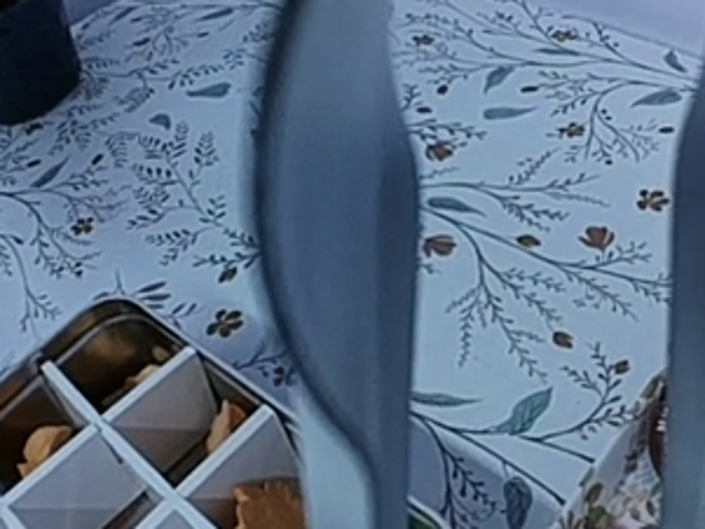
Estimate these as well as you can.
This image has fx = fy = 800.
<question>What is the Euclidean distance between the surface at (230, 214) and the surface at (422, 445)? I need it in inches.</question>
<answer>~7.0 in.</answer>
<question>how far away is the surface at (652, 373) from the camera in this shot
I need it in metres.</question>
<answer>~0.300 m.</answer>
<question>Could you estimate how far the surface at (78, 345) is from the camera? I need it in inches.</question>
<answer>~11.6 in.</answer>
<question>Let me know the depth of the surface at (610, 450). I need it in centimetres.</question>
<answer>~25.9 cm.</answer>
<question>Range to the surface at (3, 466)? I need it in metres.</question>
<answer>~0.281 m.</answer>
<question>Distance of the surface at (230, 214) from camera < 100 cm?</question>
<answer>Yes.</answer>
